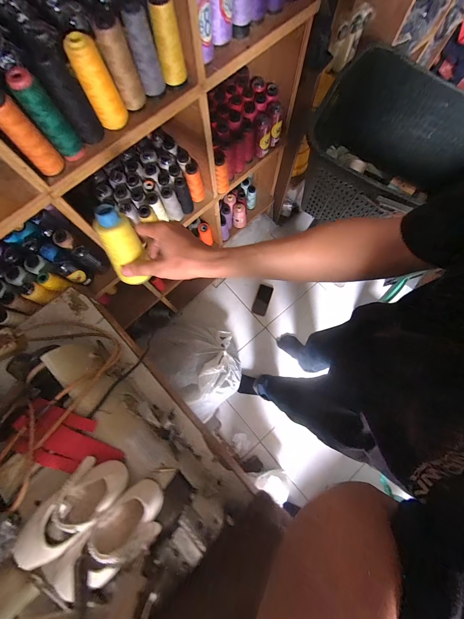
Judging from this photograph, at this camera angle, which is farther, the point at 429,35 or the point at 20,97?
the point at 429,35

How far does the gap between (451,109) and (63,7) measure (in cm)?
97.3

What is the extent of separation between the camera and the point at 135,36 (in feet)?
1.16

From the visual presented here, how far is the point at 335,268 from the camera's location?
1.075ft

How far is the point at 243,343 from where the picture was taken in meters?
1.32

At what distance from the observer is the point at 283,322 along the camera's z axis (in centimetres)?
133.9

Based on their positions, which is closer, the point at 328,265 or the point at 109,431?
the point at 328,265

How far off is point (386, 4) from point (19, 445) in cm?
139.2

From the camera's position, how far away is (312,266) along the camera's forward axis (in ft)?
1.08

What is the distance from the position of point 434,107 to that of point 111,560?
4.230 ft

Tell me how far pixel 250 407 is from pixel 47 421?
0.99 m

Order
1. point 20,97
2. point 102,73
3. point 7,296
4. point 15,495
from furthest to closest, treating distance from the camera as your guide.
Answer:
1. point 7,296
2. point 15,495
3. point 102,73
4. point 20,97

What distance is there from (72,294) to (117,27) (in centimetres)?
51.5

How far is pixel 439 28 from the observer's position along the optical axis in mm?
914

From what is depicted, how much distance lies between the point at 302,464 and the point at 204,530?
947mm

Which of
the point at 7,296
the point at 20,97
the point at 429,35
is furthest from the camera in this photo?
the point at 429,35

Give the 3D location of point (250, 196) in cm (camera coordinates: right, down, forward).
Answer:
(7.6, -46.2, 101.2)

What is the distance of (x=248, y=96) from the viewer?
708 millimetres

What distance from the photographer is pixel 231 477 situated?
554mm

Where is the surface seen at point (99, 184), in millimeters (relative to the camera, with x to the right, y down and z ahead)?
(-339, -321, 633)

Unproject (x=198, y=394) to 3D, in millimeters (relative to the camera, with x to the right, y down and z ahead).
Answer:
(-133, 339, 985)

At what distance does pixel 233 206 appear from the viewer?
3.264ft

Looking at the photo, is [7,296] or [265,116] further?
[265,116]
